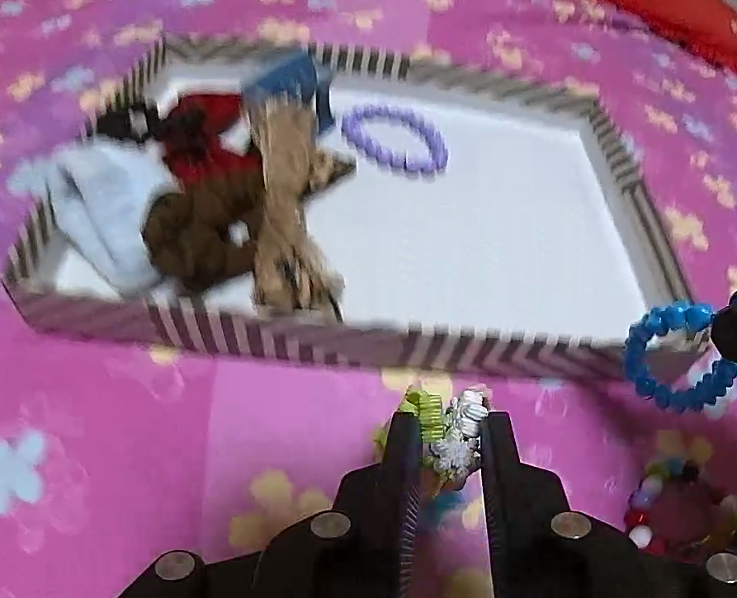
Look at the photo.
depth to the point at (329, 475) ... 191 mm
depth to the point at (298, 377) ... 215 mm
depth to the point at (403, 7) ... 463 mm
